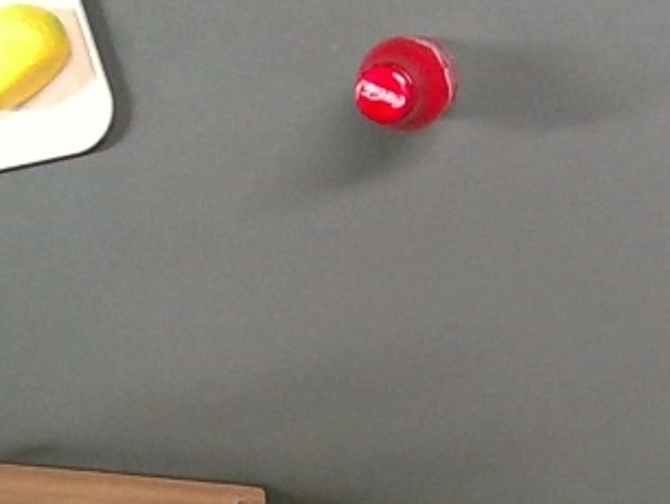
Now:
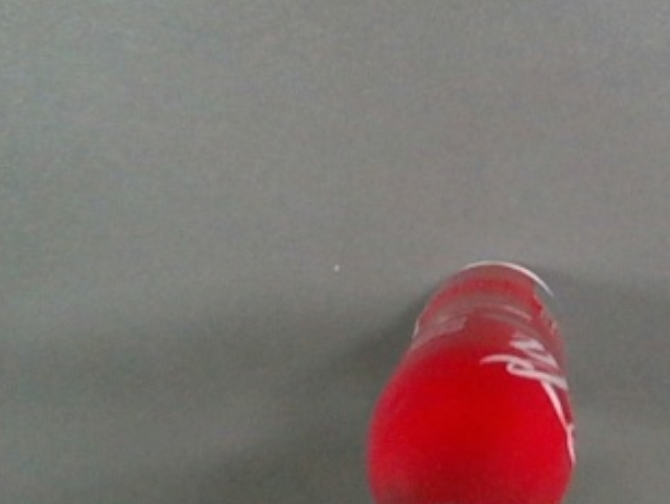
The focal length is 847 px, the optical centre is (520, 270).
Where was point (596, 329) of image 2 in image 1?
[480, 72]
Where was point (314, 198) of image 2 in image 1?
[319, 7]
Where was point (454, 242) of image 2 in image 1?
[398, 27]
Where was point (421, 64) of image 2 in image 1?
out of view
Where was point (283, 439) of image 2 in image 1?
[312, 149]
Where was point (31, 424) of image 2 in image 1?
[171, 150]
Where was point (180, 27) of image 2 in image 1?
out of view
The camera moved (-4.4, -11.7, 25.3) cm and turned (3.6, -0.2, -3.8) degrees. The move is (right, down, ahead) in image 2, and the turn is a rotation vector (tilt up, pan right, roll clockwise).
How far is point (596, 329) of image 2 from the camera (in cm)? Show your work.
Same point in image 1: (480, 72)
Lens distortion: small
Corrected for the turn = (480, 72) rotated by (-3.6, 0.2, 3.8) degrees = (495, 125)
Parallax in y = 125 - 329 = -204 px
Pixels from centre = 125 - 270 = -145 px
Depth = (focal length * move down - pixels from centre * move ahead) / parallax = (847 * (-11.7) - (-145) * 25.3) / (-204) = (-9909.9 - (-3668.5)) / (-204) = -6241.4 / (-204) = 30.6 cm
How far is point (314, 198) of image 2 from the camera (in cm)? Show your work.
Same point in image 1: (319, 7)
Lens distortion: small
Corrected for the turn = (319, 7) rotated by (-3.6, 0.2, 3.8) degrees = (341, 52)
Parallax in y = 52 - 198 = -146 px
Pixels from centre = 52 - 270 = -218 px
Depth = (focal length * move down - pixels from centre * move ahead) / parallax = (847 * (-11.7) - (-218) * 25.3) / (-146) = (-9909.9 - (-5515.4)) / (-146) = -4394.5 / (-146) = 30.1 cm
